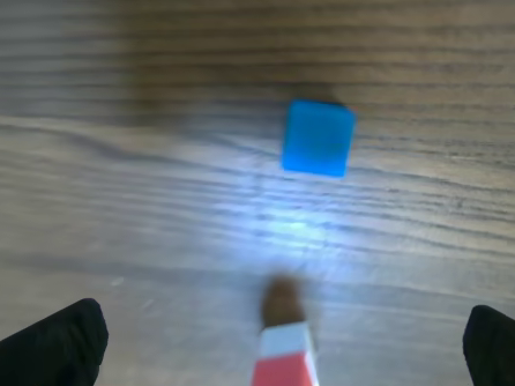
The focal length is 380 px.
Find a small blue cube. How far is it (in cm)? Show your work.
Position in the image: (318, 136)
Endpoints: (313, 174), (323, 102)
Size in the image = sqrt((323 - 313)**2 + (174 - 102)**2) = 73 px
Actual size ~ 2.8 cm
Distance from the camera = focal length * actual size / size in the image = 380 * 2.8 / 73 = 14.6 cm
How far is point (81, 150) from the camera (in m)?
0.180
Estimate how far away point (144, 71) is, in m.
0.167
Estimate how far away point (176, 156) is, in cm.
17.9
